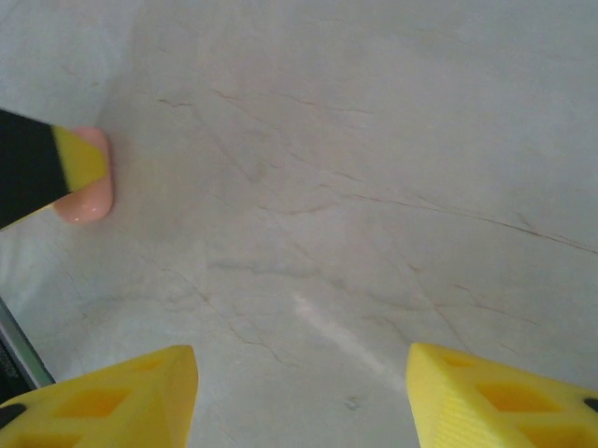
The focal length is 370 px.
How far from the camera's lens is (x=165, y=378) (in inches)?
2.92

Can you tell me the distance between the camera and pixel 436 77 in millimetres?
129

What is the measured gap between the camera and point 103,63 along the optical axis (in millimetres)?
236

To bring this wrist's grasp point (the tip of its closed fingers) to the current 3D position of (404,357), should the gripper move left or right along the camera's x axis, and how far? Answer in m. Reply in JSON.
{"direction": "right", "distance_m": 0.040}

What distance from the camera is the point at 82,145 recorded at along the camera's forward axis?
0.654ft

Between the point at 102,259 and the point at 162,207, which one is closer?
the point at 162,207

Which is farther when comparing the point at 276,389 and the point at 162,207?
the point at 162,207

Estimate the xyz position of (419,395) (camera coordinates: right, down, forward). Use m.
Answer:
(0.029, 0.039, 0.085)

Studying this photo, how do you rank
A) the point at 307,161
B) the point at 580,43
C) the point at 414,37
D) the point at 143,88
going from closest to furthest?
the point at 580,43
the point at 414,37
the point at 307,161
the point at 143,88

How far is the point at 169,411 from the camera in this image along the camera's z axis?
7.6cm

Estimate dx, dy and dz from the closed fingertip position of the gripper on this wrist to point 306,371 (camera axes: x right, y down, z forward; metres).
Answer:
(0.003, 0.029, 0.067)

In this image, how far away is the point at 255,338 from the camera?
17.4 cm

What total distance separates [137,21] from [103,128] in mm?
69

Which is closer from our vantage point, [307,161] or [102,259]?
[307,161]

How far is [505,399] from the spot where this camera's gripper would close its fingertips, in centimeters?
4.5

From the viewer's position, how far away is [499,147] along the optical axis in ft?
0.392

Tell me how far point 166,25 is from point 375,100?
135 mm

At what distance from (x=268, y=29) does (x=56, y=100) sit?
19.3 cm

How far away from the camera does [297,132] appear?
160 mm

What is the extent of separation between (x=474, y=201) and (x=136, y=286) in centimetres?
19.0

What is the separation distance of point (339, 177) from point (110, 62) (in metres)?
0.180

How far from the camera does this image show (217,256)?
0.611 ft

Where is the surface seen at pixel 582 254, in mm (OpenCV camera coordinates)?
(86, 9, 108)

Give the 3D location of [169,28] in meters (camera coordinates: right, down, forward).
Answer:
(-0.069, -0.110, 0.202)

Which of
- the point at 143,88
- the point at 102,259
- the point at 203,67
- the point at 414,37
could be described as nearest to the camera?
the point at 414,37

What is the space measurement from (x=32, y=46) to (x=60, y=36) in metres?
0.043

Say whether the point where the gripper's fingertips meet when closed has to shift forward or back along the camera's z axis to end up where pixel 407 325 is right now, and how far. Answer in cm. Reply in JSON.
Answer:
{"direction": "forward", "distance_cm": 4.4}
